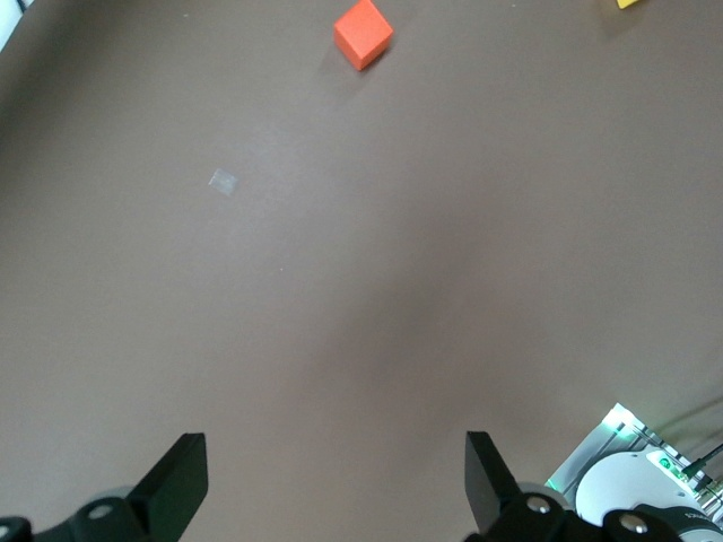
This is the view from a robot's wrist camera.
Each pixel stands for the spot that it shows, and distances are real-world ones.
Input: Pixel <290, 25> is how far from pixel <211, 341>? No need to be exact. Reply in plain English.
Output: The real-world distance between pixel <211, 341> and pixel <290, 25> is approximately 413 mm.
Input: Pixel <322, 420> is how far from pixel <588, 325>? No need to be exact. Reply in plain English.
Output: The real-world distance between pixel <588, 325> and pixel <322, 420> is approximately 404 mm.
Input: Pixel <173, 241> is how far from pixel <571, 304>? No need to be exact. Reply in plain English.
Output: The real-world distance between pixel <571, 304> and pixel <173, 241> is approximately 548 mm.
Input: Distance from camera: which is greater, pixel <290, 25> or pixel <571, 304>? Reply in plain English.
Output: When pixel <290, 25> and pixel <571, 304> are compared by camera distance, the farther is pixel <571, 304>.
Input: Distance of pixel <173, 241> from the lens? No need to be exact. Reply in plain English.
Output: In camera coordinates, pixel <173, 241> has a depth of 558 mm.
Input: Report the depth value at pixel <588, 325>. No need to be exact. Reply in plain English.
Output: By my estimate, pixel <588, 325> is 628 mm from the camera.
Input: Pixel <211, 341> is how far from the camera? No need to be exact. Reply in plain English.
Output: The depth at pixel <211, 341> is 584 mm.
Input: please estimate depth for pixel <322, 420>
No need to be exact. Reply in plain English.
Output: Along the camera's viewing axis, pixel <322, 420> is 615 mm out.
